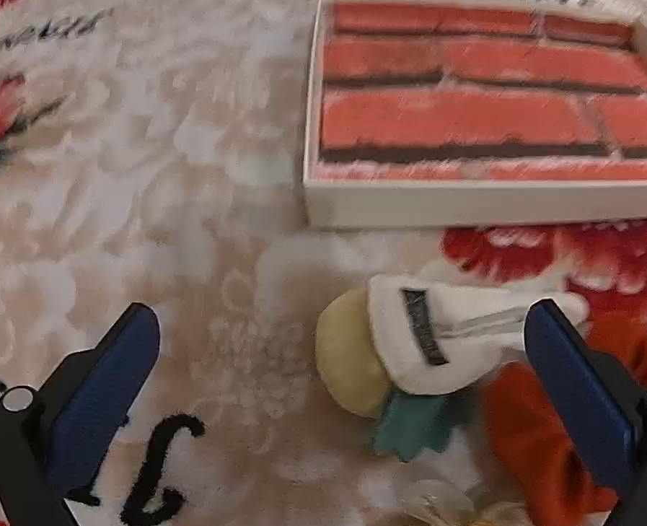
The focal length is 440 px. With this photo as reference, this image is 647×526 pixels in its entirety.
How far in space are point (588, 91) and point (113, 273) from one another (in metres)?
0.364

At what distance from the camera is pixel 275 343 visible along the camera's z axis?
0.670ft

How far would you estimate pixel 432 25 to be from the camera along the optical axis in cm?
35.1

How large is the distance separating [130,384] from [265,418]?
9.5 centimetres

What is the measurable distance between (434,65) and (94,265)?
0.922 ft

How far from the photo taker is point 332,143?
270 mm

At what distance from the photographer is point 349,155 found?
0.262m

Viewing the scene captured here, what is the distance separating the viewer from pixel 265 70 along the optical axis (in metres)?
0.324

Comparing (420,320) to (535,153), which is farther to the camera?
(535,153)

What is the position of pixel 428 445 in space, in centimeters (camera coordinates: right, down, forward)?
(4.1, 7.5, 16.7)

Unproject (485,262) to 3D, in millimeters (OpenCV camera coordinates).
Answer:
(84, 1, 222)

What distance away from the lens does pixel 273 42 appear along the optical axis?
0.350m

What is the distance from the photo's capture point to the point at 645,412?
6.5 cm

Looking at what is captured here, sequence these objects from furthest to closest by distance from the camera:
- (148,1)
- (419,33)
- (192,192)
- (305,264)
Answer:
(148,1), (419,33), (192,192), (305,264)

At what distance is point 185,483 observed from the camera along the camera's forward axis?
16.8 centimetres

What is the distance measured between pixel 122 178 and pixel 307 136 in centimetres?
13.0

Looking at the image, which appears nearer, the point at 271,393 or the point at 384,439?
the point at 384,439
